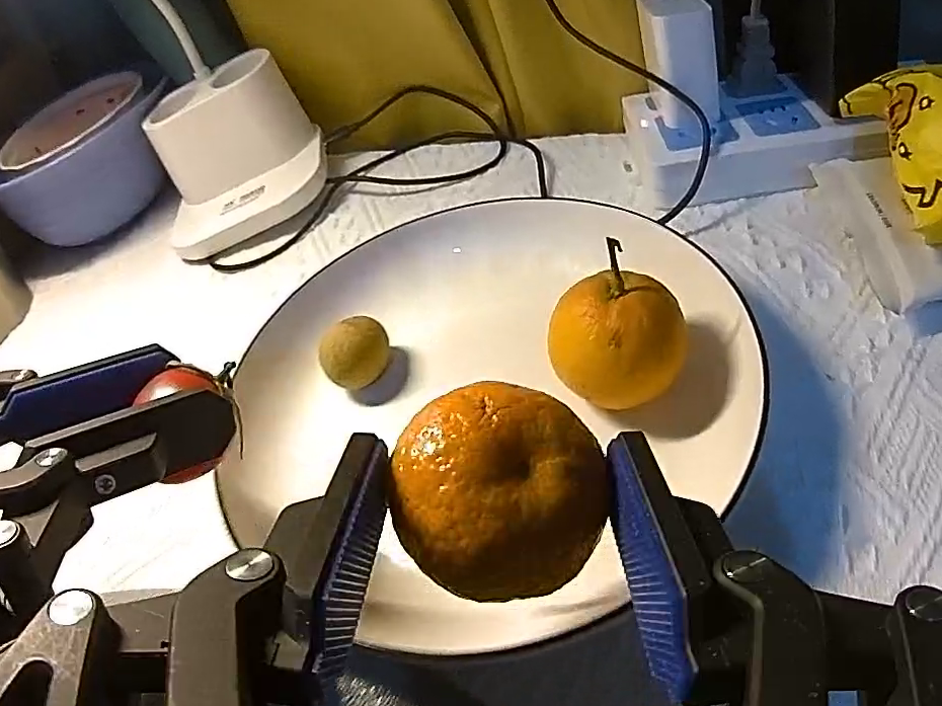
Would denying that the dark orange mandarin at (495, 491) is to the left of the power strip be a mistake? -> yes
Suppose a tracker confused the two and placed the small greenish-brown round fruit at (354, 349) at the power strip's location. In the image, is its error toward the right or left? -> right
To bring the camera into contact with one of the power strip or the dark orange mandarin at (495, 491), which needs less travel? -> the dark orange mandarin
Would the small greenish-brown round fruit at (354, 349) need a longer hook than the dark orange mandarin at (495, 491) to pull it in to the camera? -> yes
